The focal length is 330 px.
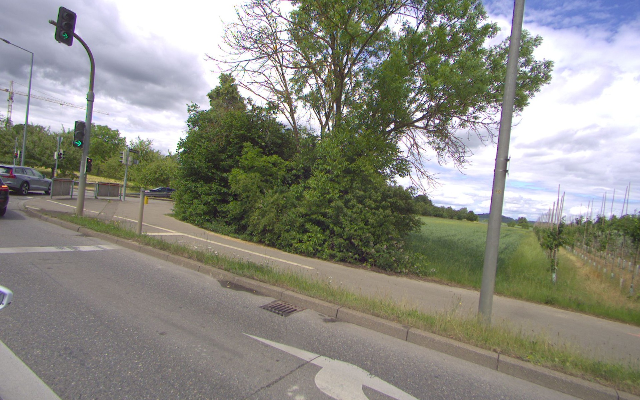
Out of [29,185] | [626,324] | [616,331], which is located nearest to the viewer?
[616,331]

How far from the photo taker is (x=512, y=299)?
9464 mm

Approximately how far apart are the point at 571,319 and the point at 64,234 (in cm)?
1287

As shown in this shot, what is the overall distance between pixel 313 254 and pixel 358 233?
1.75 metres

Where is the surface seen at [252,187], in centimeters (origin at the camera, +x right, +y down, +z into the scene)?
(-257, -75, 1227)

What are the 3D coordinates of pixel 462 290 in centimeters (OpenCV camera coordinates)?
(416, 230, 968)

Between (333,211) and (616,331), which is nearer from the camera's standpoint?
(616,331)

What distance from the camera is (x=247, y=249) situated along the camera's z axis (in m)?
10.7

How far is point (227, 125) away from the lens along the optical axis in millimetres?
16731

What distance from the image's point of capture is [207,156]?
15.0 m

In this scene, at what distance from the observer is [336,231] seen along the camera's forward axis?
11.3 metres

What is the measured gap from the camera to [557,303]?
30.6 feet

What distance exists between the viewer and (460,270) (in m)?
11.9

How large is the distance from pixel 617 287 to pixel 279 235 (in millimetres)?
14134

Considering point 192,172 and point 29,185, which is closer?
point 192,172

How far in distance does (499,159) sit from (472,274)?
29.4ft

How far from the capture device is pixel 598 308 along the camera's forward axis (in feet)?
29.6

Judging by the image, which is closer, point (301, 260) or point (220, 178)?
point (301, 260)

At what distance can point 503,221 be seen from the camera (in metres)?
5.00

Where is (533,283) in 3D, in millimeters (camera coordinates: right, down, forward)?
(6895, 2327, 10693)

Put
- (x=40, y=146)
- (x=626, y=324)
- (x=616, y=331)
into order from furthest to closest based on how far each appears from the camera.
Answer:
(x=40, y=146), (x=626, y=324), (x=616, y=331)

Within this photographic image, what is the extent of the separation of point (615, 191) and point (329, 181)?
16050 millimetres

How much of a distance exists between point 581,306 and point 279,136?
40.1 feet
